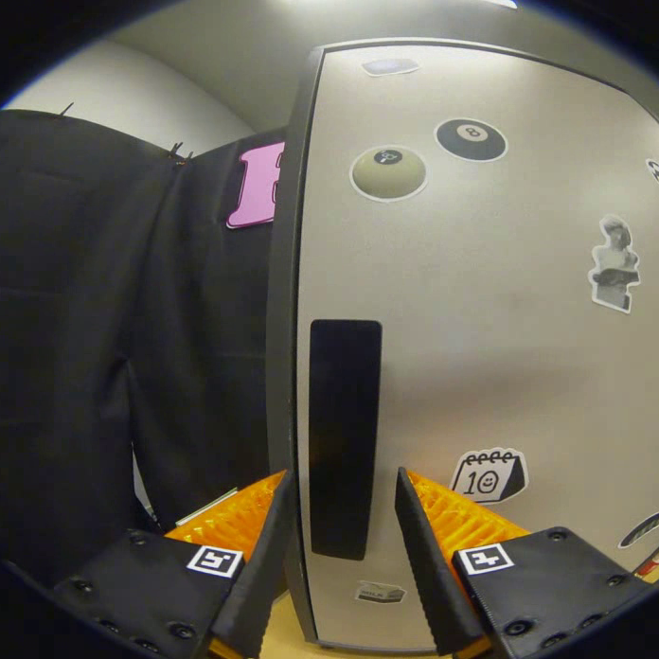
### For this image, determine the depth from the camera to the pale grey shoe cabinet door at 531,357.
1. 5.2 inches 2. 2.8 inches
1

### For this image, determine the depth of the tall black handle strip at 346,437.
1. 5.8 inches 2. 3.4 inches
1

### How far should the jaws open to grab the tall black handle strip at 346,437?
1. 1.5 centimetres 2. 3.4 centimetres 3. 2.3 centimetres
2

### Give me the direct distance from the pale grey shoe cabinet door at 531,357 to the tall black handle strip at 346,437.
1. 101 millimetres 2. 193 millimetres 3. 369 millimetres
1

